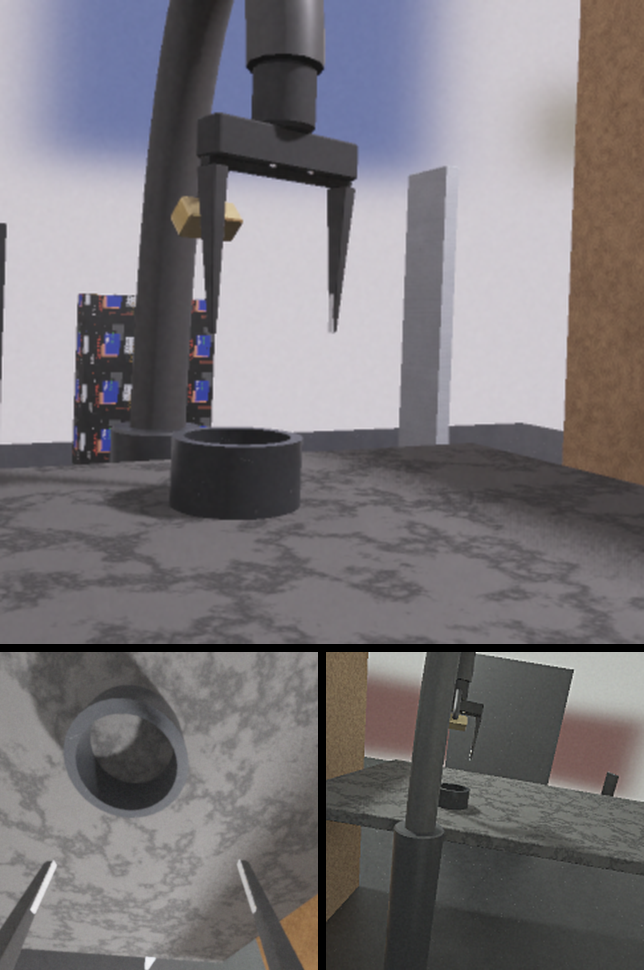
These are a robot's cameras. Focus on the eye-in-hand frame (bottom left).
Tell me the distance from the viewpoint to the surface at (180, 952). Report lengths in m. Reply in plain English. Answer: Roughly 0.529 metres from the viewpoint.
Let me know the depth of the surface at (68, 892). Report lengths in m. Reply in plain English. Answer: I'd estimate 0.349 metres.
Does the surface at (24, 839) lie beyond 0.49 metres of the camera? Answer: no
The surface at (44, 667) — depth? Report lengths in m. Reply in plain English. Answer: 0.171 metres, roughly.
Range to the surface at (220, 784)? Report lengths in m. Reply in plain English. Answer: 0.230 metres.
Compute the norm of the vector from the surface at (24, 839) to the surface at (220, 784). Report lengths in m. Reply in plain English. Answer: That's roughly 0.254 metres.
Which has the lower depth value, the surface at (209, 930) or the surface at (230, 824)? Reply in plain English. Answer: The surface at (230, 824) is closer to the camera.
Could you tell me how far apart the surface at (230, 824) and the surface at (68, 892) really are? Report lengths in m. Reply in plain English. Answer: Somewhere around 0.287 metres.
